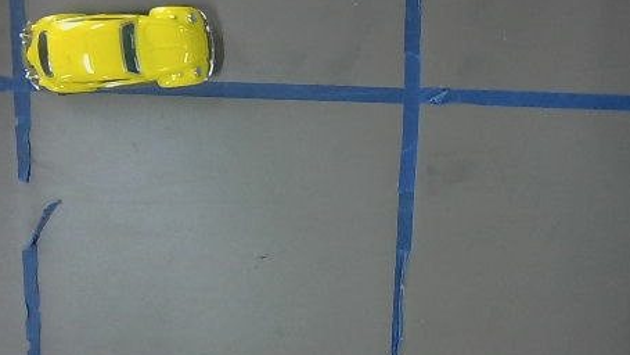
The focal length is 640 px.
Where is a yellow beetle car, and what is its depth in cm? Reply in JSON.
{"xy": [78, 53], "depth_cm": 36.7}
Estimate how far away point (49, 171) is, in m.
0.42
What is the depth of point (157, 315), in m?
0.43
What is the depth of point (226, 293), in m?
0.43
